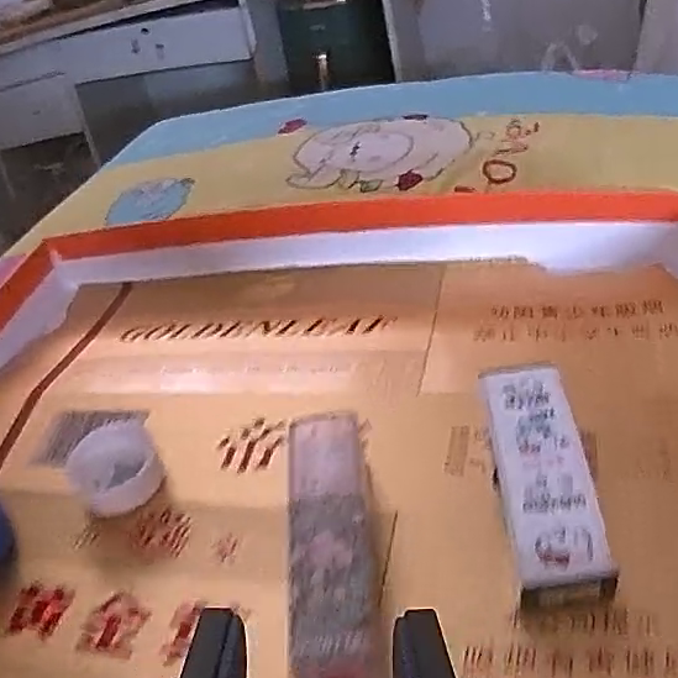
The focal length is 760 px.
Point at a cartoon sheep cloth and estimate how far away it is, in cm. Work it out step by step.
Position in the image: (410, 148)
Edge pixels: (299, 166), (472, 143)
Size in the image = √((472 - 299)² + (166 - 143)²) = 175 px
Physical size ≈ 10.1 cm
Distance = focal length · physical size / size in the image = 760 · 10.1 / 175 = 43.9 cm
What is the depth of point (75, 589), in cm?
21.6
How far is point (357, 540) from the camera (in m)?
0.184
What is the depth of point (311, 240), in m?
0.312
